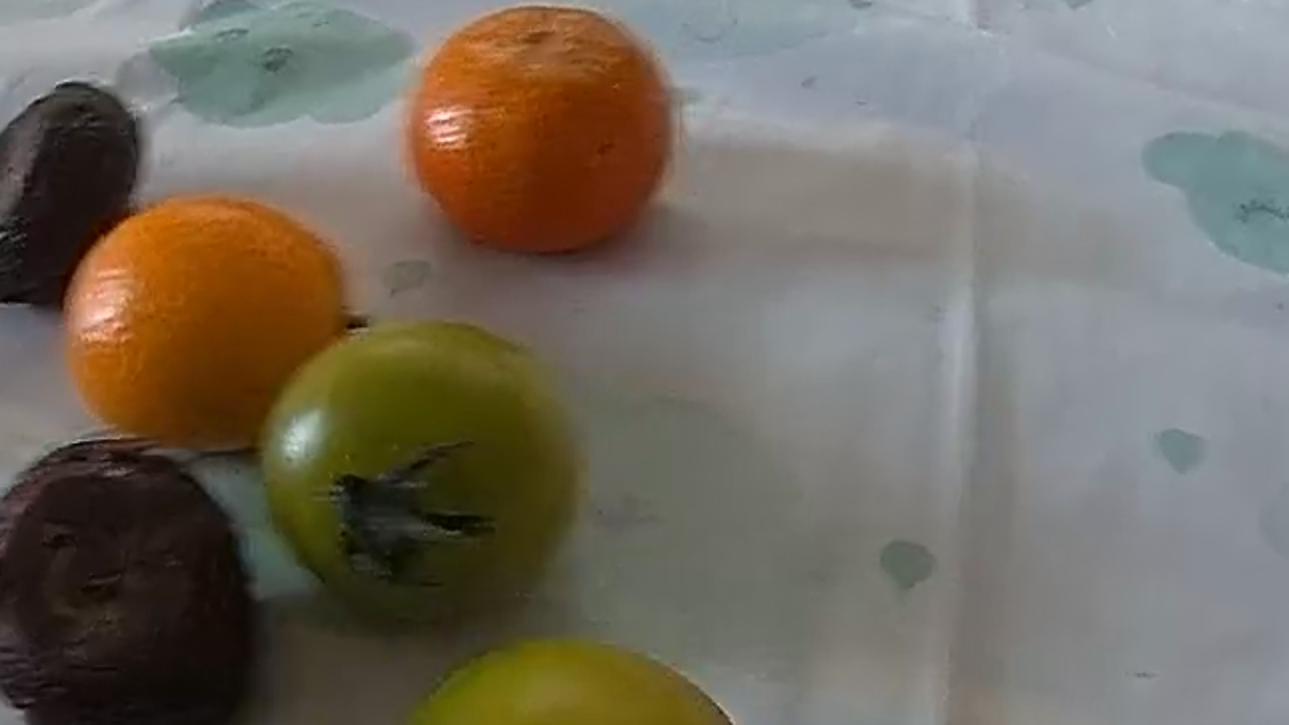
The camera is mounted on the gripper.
<question>Looking from the camera, where would a wedge on the orange at x=546, y=106 stop it from drifting sideways into the wrinkled dark fruit at x=112, y=604, right or left?</question>
<answer>left</answer>
<question>From the camera's view, the space between the orange at x=546, y=106 and the wrinkled dark fruit at x=112, y=604 lies on which side of the orange at x=546, y=106, left or right?</question>
<answer>left</answer>
